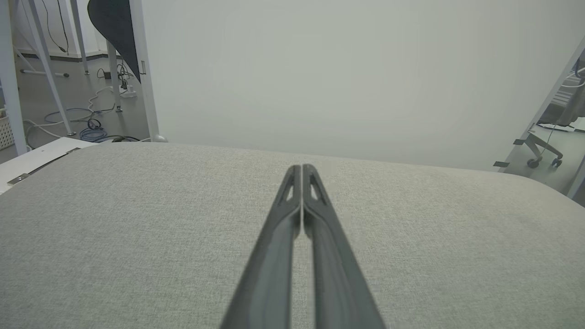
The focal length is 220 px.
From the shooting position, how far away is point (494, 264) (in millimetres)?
260

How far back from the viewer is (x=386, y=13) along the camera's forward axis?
52.7cm

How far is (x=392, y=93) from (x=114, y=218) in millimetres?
666

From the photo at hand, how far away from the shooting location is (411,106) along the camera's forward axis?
64.9 centimetres

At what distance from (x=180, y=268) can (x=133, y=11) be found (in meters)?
0.599

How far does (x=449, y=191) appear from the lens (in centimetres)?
39.5

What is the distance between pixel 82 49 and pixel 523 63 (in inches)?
117.40

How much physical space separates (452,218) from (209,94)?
60.9 centimetres

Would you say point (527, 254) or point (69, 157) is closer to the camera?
point (527, 254)

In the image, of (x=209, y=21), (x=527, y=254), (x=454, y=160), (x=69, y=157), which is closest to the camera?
(x=527, y=254)

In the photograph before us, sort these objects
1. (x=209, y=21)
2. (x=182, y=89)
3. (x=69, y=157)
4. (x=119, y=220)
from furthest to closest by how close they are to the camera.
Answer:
(x=182, y=89) → (x=209, y=21) → (x=69, y=157) → (x=119, y=220)

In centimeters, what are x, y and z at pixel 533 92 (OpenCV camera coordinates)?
(73.3, -19.2, 64.1)

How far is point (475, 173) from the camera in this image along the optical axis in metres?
0.507

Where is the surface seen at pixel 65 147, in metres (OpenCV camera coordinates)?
(-0.724, -0.028, 0.682)

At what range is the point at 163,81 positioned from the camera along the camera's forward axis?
59.4 cm

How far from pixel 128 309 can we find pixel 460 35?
0.812 m

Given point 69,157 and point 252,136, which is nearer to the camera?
point 69,157

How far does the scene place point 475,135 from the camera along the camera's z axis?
0.710m

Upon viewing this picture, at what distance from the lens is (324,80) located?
60.5 cm

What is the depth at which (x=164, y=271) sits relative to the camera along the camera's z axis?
0.673ft

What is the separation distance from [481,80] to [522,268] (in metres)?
0.565

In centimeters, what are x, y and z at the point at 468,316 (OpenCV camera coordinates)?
(16.9, 15.5, 20.3)

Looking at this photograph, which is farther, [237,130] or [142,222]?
[237,130]
